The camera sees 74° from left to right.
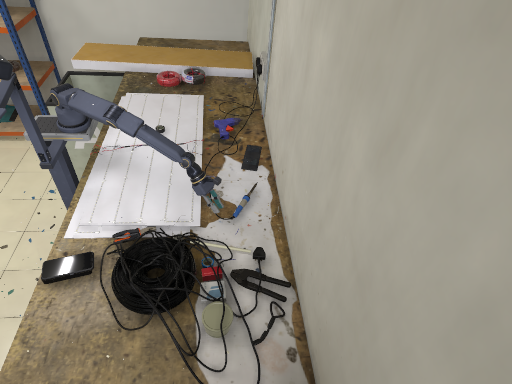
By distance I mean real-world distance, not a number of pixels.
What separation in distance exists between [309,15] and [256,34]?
1395mm

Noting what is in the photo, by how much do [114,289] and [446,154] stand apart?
3.300 feet

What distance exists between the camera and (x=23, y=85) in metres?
2.607

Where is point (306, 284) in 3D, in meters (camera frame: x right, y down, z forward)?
(0.159, 0.291, 1.069)

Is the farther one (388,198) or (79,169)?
(79,169)

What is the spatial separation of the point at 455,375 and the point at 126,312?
964mm

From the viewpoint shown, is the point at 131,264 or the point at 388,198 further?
the point at 131,264

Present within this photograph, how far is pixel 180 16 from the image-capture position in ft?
9.175

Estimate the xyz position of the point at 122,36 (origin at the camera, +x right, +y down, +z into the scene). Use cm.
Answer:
(-112.4, -130.9, 286.3)

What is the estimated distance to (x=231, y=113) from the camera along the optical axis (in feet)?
6.592

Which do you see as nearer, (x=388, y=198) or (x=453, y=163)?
(x=453, y=163)

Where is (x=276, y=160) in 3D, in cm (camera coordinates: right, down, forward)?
(9.5, -14.6, 157.7)

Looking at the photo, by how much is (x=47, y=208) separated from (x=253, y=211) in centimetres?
176.3

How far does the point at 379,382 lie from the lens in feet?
1.942

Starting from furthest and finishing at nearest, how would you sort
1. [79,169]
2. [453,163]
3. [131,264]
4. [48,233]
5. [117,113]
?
[79,169], [48,233], [117,113], [131,264], [453,163]

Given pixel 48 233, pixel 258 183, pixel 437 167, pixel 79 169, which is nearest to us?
pixel 437 167

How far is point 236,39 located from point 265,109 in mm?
1397

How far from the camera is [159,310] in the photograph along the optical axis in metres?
1.058

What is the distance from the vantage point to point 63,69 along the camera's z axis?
9.871 feet

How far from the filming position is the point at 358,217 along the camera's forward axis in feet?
2.207

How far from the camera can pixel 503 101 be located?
33.1 cm

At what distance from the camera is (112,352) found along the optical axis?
100.2 centimetres

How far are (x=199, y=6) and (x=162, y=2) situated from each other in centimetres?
29.1
